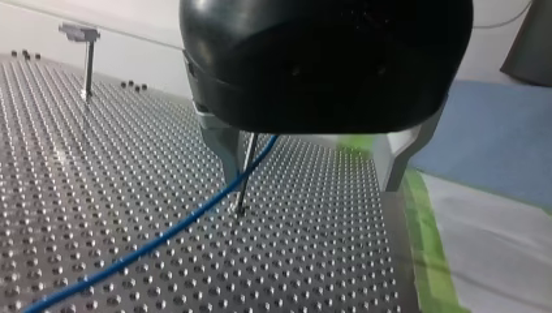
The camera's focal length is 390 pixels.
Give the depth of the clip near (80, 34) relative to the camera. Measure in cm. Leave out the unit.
60.3
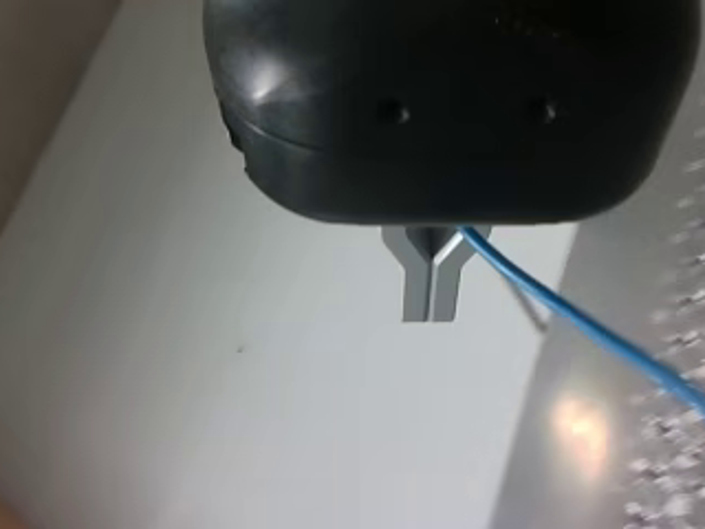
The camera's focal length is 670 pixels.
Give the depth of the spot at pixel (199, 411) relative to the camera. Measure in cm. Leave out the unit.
138.2
